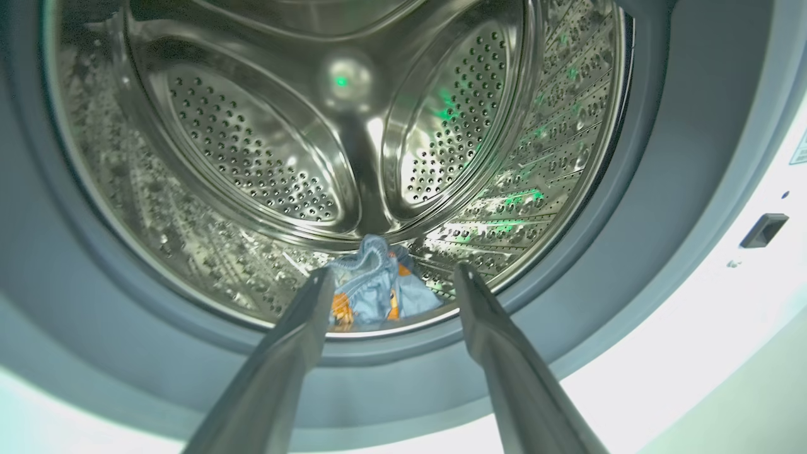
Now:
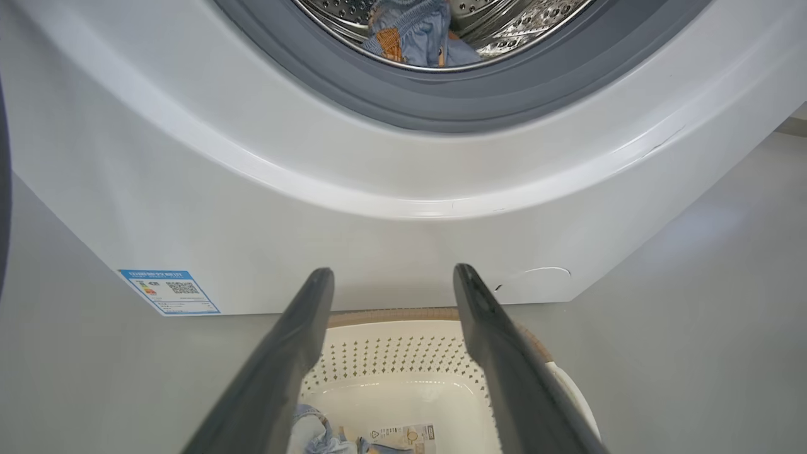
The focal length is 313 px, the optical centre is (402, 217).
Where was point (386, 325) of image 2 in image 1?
out of view
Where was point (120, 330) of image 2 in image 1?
out of view
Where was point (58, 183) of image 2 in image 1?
out of view
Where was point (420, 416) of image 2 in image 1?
out of view
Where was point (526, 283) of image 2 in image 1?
out of view
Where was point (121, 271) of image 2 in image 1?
out of view
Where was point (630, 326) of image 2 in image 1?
out of view
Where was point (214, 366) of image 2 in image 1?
out of view
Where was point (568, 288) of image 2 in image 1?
out of view
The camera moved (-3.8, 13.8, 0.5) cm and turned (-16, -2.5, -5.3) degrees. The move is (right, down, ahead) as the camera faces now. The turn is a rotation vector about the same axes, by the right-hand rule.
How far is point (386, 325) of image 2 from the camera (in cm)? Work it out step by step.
Same point in image 1: out of view, so can't triangulate
Depth by eye ≈ 29.4 cm
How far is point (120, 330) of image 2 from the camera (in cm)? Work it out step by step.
Same point in image 1: out of view, so can't triangulate
Depth by eye ≈ 36.3 cm
